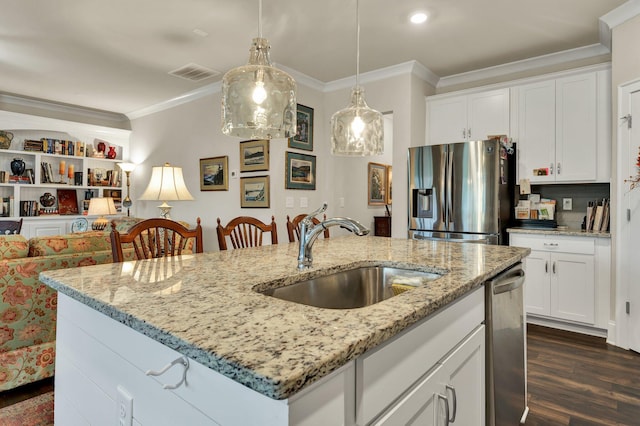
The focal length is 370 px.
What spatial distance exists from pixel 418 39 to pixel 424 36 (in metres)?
0.07

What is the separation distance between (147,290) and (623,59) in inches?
142

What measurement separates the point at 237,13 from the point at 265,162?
5.07ft

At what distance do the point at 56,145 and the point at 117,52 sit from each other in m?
2.82

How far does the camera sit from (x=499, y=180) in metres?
3.29

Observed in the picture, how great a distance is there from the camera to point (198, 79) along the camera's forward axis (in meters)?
4.32

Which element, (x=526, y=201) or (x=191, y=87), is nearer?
(x=526, y=201)

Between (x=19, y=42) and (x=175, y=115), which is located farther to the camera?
(x=175, y=115)

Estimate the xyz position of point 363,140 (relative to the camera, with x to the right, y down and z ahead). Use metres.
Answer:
(0.26, -0.43, 2.17)

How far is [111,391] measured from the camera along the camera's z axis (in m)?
0.95

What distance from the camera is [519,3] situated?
268 cm

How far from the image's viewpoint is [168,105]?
5262 millimetres

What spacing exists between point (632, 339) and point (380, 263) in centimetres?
250

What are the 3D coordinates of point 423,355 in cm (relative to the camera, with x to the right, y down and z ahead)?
(27, 37, 95)

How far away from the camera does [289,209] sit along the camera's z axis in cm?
414

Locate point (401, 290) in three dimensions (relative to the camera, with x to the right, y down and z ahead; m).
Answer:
(0.33, 0.32, 1.50)

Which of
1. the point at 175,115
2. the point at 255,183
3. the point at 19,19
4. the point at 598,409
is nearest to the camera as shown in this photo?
the point at 598,409

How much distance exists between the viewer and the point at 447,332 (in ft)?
3.59

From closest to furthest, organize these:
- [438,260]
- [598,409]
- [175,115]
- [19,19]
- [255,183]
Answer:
[438,260]
[598,409]
[19,19]
[255,183]
[175,115]

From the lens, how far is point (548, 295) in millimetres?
3258

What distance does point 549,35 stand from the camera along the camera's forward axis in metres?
3.18

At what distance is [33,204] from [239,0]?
180 inches

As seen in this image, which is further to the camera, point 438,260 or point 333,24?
point 333,24
